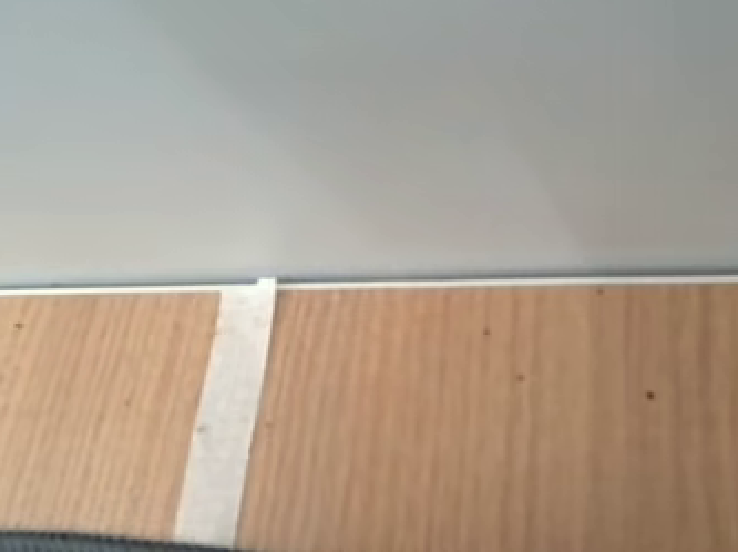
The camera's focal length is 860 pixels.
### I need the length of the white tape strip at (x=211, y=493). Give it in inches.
1.8

